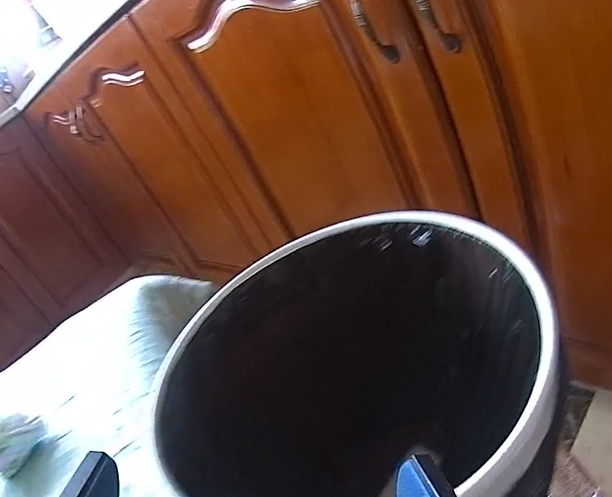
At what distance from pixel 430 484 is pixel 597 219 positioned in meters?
0.46

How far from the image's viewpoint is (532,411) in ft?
0.48

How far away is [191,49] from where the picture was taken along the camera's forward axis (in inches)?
26.17

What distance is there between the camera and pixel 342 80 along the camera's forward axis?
548mm

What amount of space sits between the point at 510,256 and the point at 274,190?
60.9 centimetres

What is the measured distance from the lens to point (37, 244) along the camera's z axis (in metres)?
1.40

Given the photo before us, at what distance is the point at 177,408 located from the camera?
0.24 m

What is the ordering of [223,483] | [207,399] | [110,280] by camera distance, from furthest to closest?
[110,280]
[207,399]
[223,483]

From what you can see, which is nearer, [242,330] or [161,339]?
[242,330]

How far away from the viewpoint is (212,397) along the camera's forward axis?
263 millimetres

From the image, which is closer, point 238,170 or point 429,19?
point 429,19

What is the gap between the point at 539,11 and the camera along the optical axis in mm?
349

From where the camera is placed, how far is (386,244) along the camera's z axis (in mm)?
285

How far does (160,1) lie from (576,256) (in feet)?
2.10

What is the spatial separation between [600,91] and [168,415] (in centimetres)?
43.0

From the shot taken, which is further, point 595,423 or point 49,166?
point 49,166

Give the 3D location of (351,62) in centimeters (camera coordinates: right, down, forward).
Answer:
(5.5, -21.4, 52.1)

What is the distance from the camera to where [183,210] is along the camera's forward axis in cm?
107.8

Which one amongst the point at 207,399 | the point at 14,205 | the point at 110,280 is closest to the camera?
the point at 207,399

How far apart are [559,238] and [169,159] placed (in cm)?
74.1

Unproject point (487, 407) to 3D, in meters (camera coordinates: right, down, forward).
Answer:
(0.109, 0.089, 0.260)

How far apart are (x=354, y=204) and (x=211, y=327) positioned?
17.57 inches

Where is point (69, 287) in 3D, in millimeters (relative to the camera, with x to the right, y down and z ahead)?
(-795, 111, 1491)
